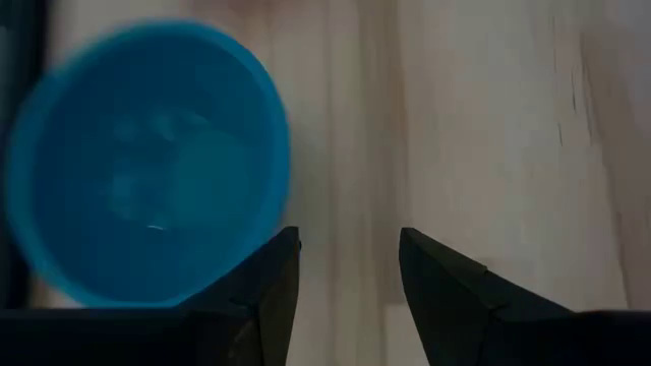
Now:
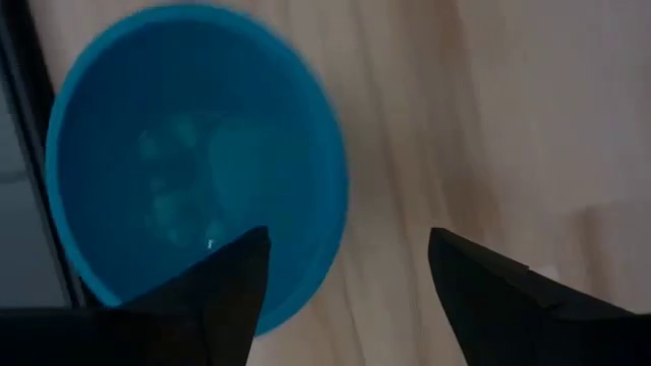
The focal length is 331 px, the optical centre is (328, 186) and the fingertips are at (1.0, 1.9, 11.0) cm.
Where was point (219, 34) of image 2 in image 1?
[217, 54]
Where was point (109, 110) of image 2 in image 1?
[102, 92]
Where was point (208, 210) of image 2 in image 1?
[160, 199]
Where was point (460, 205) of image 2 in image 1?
[383, 255]
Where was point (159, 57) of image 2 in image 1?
[161, 60]
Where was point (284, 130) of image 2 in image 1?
[249, 146]
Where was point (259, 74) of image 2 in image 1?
[241, 94]
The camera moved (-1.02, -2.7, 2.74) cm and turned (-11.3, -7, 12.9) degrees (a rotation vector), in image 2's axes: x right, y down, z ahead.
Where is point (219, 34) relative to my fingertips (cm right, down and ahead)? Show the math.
Same point in image 1: (217, 54)
Lens distortion: small
Without the rotation = (217, 54) rotated by (11.3, 7, -12.9) degrees = (217, 5)
Parallax in y = 5 - 34 = -29 px
Pixels from centre = 5 - 186 = -181 px
Depth = (focal length · move down - pixels from centre · move ahead) / parallax = (331 · (-2.7) - (-181) · 2.74) / (-29) = (-893.7 - (-495.94)) / (-29) = -397.76 / (-29) = 13.7 cm
Right of the camera = (x - centre x) · depth / focal length = (219 - 328) · 13.7 / 331 = -4.5 cm
Down from the camera = (y - centre y) · depth / focal length = (34 - 186) · 13.7 / 331 = -6.3 cm
Offset = (right, down, depth) - fingertips = (-4.5, -6.3, 13.7) - (1.0, 1.9, 11.0) = (-5.5, -8.2, 2.7) cm
If I closed now, would that point be between the fingertips? no
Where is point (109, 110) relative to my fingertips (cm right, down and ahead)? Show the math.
Same point in image 1: (102, 92)
Lens distortion: small
Without the rotation = (102, 92) rotated by (11.3, 7, -12.9) degrees = (124, 77)
Parallax in y = 77 - 110 = -33 px
Pixels from centre = 77 - 186 = -109 px
Depth = (focal length · move down - pixels from centre · move ahead) / parallax = (331 · (-2.7) - (-109) · 2.74) / (-33) = (-893.7 - (-298.66)) / (-33) = -595.04 / (-33) = 18.0 cm
Right of the camera ≈ -12.1 cm
Down from the camera ≈ -4.2 cm
Offset = (right, down, depth) - fingertips = (-12.1, -4.2, 18.0) - (1.0, 1.9, 11.0) = (-13.1, -6.1, 7.0) cm
If I closed now, would that point be between the fingertips? no
